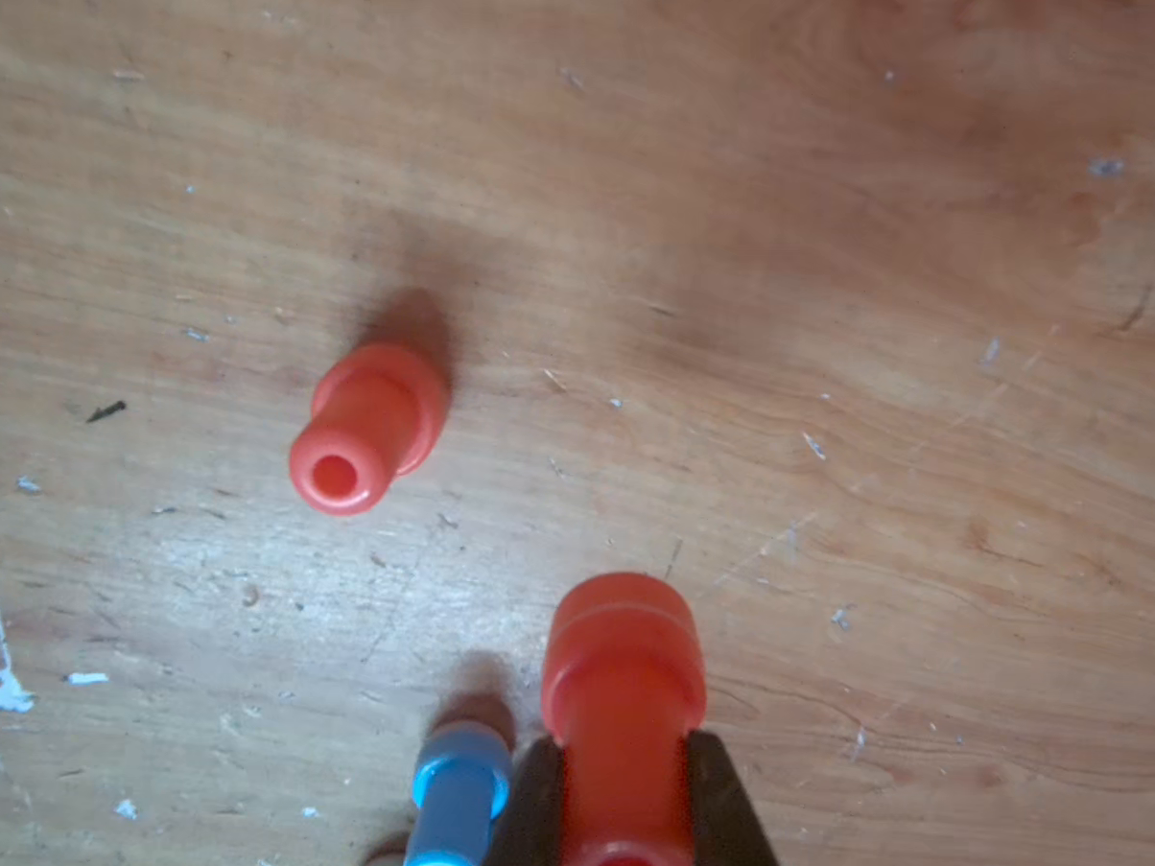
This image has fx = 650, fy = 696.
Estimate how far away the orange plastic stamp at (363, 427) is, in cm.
13.1
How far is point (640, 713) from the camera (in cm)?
9.2
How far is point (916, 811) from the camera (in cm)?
20.4
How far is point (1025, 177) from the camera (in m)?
0.143
